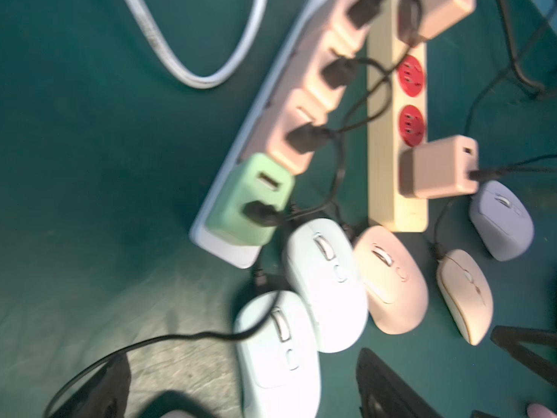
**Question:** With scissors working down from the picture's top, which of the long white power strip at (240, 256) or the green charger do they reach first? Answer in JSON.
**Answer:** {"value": "the green charger"}

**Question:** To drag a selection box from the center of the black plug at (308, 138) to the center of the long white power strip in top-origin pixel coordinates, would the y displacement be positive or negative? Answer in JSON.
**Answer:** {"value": "positive"}

